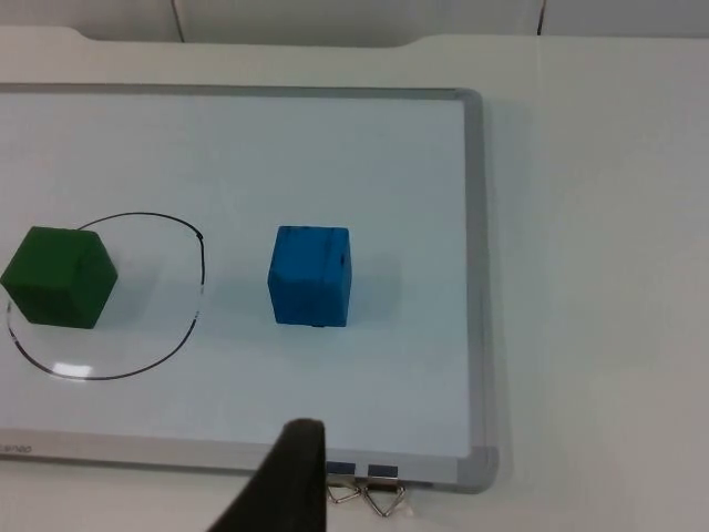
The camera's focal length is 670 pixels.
Need the camera-distance difference: pixel (x=276, y=134) minus the blue cube @ (x=311, y=277).
about 0.177m
Need the camera-distance difference: pixel (x=330, y=178) minus pixel (x=526, y=323).
about 0.097m
Does pixel (x=154, y=146) sit beyond the 0.4m mark from the camera? Yes or no?
yes
How far does pixel (x=330, y=178) sit from the blue cube @ (x=311, y=277)?
about 0.160m
In the actual world, pixel (x=276, y=134) is how far from pixel (x=513, y=345)?
about 0.292m
Tell me the distance from the viewpoint to pixel (x=513, y=345).
about 0.460m
